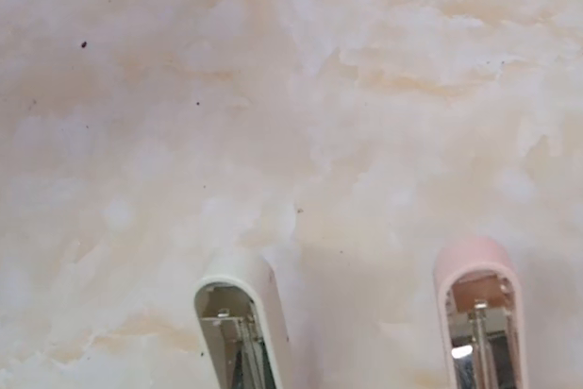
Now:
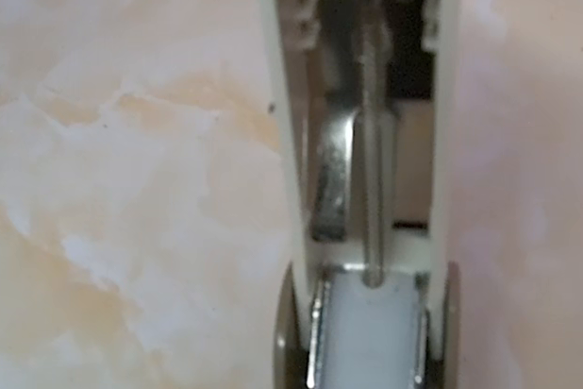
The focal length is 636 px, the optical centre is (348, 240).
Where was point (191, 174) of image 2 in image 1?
[142, 374]
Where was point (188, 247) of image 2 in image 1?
out of view
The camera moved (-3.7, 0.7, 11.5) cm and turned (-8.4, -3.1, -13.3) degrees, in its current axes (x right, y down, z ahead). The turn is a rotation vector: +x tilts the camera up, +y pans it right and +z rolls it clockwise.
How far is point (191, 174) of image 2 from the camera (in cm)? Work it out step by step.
In image 1: (142, 374)
Lens distortion: small, but non-square pixels can throw off triangulation
Estimated depth ~ 13.6 cm
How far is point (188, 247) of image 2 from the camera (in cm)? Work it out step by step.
In image 1: out of view, so can't triangulate
Estimated depth ~ 12.9 cm
